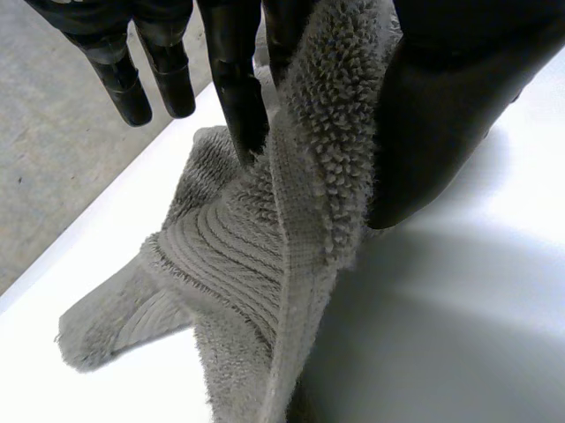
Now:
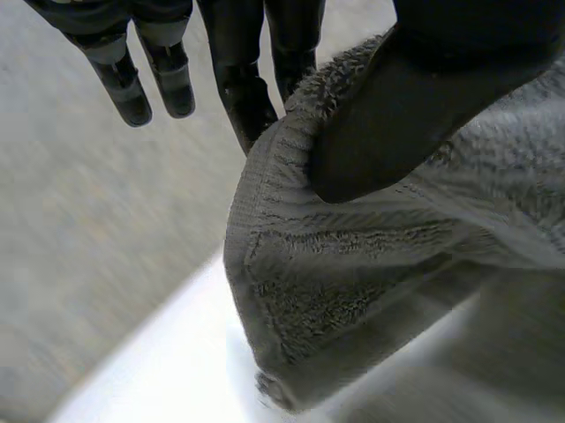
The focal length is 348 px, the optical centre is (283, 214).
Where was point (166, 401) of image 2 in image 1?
out of view
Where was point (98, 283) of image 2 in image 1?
out of view
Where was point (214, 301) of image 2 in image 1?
[57, 263]
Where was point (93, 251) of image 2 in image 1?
out of view
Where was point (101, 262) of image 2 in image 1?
out of view
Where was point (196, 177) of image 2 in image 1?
[38, 147]
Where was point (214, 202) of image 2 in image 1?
[63, 170]
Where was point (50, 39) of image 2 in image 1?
out of view
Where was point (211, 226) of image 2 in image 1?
[64, 194]
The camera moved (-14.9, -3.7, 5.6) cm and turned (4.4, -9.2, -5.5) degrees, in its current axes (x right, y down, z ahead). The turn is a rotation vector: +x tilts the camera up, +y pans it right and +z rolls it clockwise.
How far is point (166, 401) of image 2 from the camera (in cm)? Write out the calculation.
Match in image 1: out of view, so can't triangulate
Depth ≈ 35.6 cm
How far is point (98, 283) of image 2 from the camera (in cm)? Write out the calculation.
Match in image 1: out of view, so can't triangulate
Depth ≈ 50.9 cm
